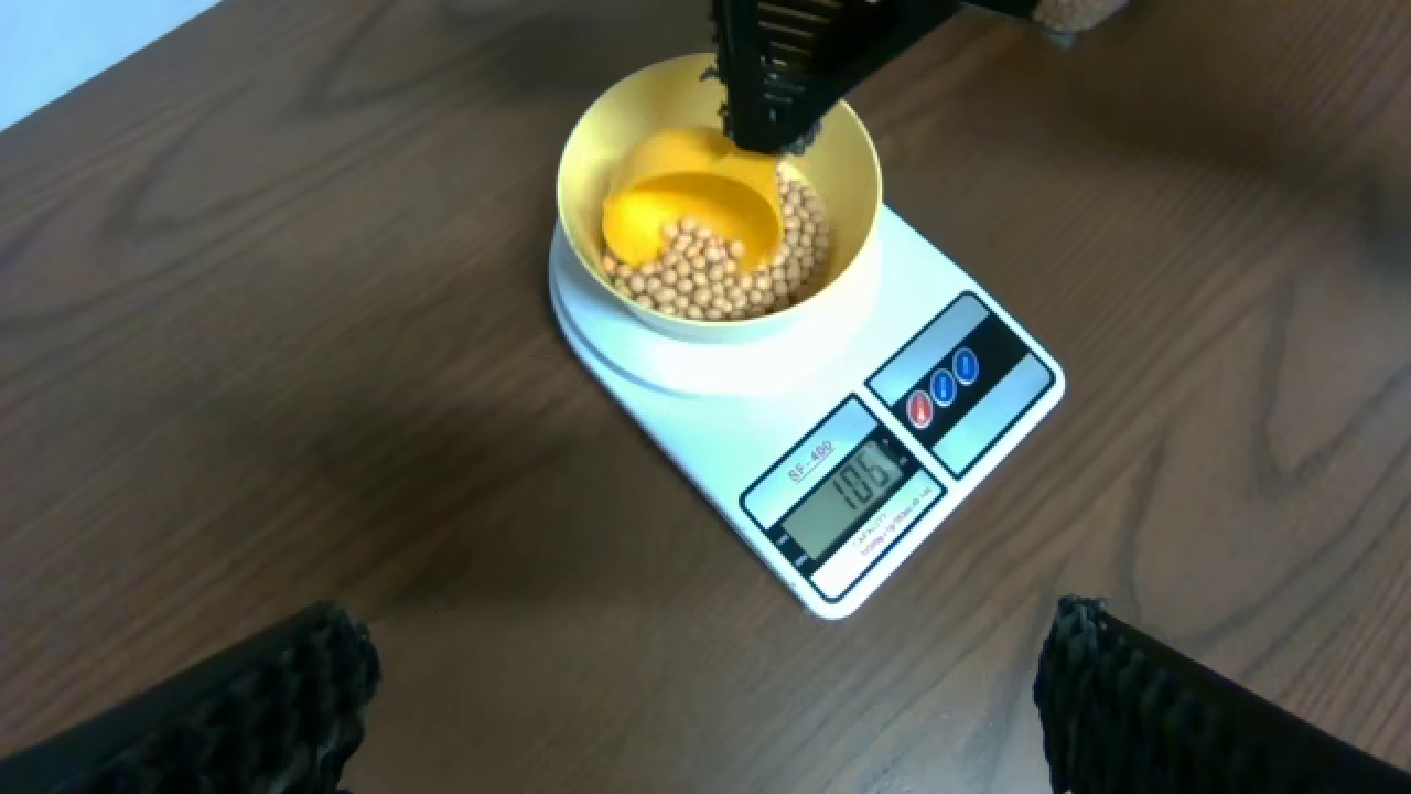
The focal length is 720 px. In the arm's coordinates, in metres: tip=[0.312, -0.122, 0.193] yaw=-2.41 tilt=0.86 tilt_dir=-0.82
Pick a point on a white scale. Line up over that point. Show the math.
White scale: at (834, 426)
Where the gripper would land: (715, 686)
Error right in the image ≈ 0.048 m
Error up in the image ≈ 0.098 m
Image right, in the arm's axes = (cos(yaw), sin(yaw)) = (cos(-2.41), sin(-2.41)) = (-0.744, -0.668)
Image up, in the arm's axes = (-sin(yaw), cos(yaw)) = (0.668, -0.744)
Move = error right · image right + error up · image up = 0.048 · (-0.744, -0.668) + 0.098 · (0.668, -0.744) = (0.030, -0.105) m
New position = tip + move = (0.312, -0.122) + (0.030, -0.105) = (0.342, -0.227) m
Distance to move = √(0.030² + (-0.105)²) = 0.109 m
Lined up before the move (within 0.02 m)? 0.109 ≥ 0.02, so no
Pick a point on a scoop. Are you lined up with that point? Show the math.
Scoop: at (688, 175)
Where the gripper would land: (715, 686)
Error right in the image ≈ -0.009 m
Error up in the image ≈ 0.156 m
Image right, in the arm's axes = (cos(yaw), sin(yaw)) = (cos(-2.41), sin(-2.41)) = (-0.744, -0.668)
Image up, in the arm's axes = (-sin(yaw), cos(yaw)) = (0.668, -0.744)
Move = error right · image right + error up · image up = -0.009 · (-0.744, -0.668) + 0.156 · (0.668, -0.744) = (0.111, -0.110) m
New position = tip + move = (0.312, -0.122) + (0.111, -0.110) = (0.423, -0.232) m
Distance to move = √(0.111² + (-0.110)²) = 0.156 m
Lined up (within 0.02 m)? 0.156 ≥ 0.02, so no
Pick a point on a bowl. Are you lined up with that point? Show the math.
Bowl: at (658, 100)
Where the gripper would land: (715, 686)
Error right in the image ≈ -0.024 m
Error up in the image ≈ 0.218 m
Image right, in the arm's axes = (cos(yaw), sin(yaw)) = (cos(-2.41), sin(-2.41)) = (-0.744, -0.668)
Image up, in the arm's axes = (-sin(yaw), cos(yaw)) = (0.668, -0.744)
Move = error right · image right + error up · image up = -0.024 · (-0.744, -0.668) + 0.218 · (0.668, -0.744) = (0.163, -0.146) m
New position = tip + move = (0.312, -0.122) + (0.163, -0.146) = (0.475, -0.268) m
Distance to move = √(0.163² + (-0.146)²) = 0.219 m
Lined up (within 0.02 m)? 0.219 ≥ 0.02, so no
